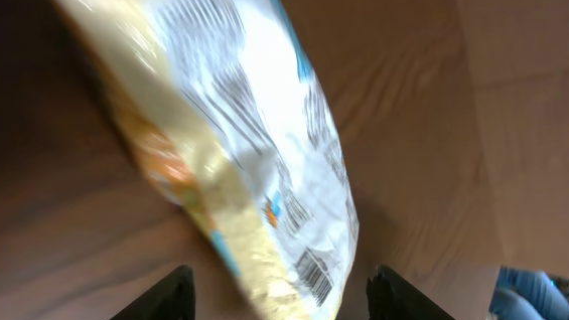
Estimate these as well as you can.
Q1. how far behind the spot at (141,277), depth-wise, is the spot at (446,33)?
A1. Approx. 371 millimetres.

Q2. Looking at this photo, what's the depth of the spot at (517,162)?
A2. Approx. 636 millimetres.

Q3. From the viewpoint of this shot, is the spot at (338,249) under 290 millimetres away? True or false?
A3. True.

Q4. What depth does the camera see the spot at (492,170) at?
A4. Approx. 662 millimetres.

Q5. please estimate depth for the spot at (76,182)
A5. Approx. 135 millimetres.

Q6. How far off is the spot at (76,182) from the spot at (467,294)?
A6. Approx. 582 millimetres.

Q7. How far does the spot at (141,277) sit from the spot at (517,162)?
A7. Approx. 711 millimetres.

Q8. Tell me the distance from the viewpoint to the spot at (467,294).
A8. Approx. 521 millimetres.

